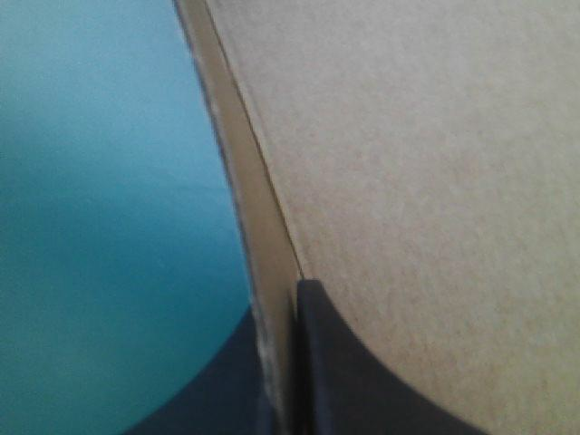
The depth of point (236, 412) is 63 millimeters.
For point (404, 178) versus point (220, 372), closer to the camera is point (220, 372).
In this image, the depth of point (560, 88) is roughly 192 millimeters.
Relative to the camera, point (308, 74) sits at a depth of 208 millimeters.
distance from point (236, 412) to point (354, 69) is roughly 172 millimeters
